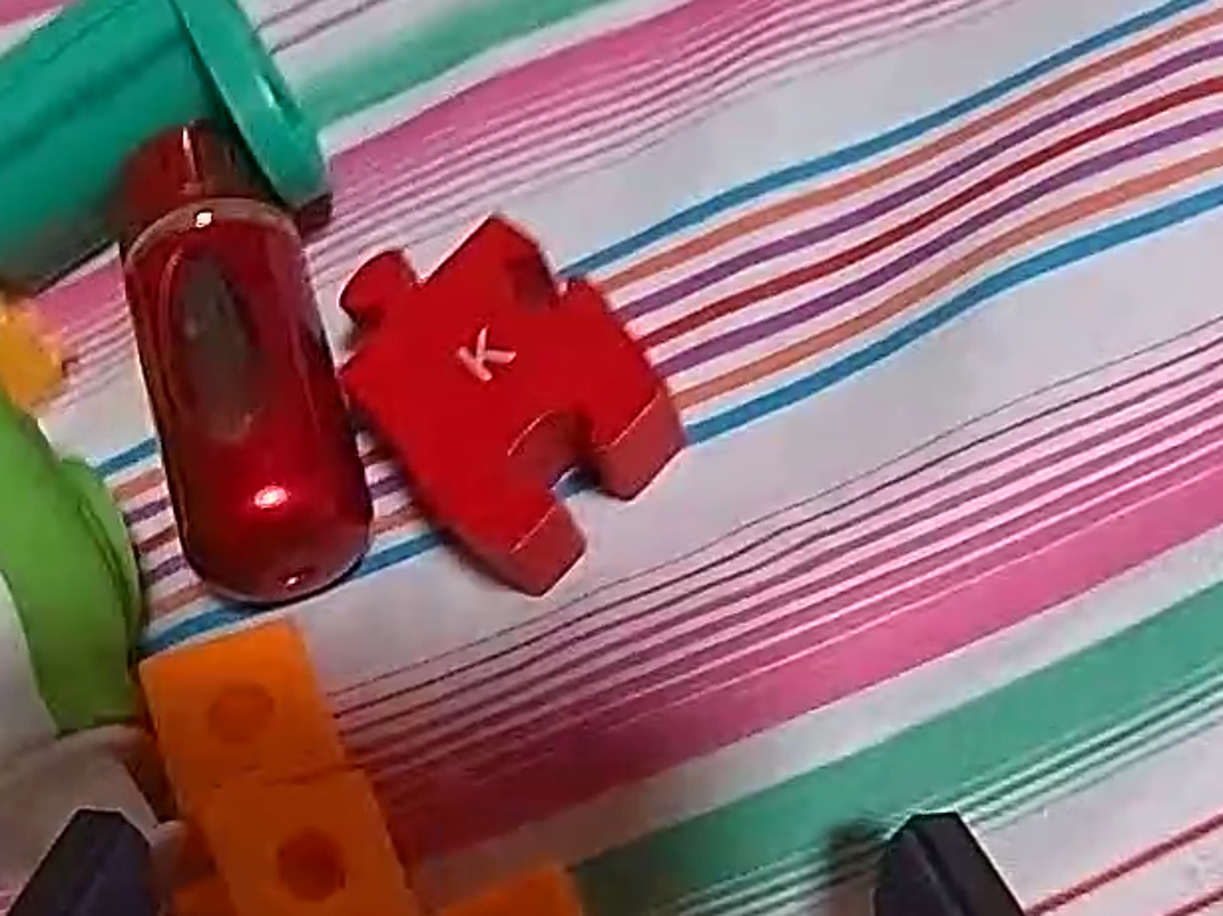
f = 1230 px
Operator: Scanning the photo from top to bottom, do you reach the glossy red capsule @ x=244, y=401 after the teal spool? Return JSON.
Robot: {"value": "yes"}
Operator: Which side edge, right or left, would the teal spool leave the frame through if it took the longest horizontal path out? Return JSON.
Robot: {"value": "right"}
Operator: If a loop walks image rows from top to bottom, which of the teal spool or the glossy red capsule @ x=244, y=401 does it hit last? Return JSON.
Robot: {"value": "the glossy red capsule"}
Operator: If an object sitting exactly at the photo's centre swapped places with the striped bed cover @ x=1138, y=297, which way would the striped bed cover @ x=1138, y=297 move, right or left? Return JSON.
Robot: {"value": "left"}
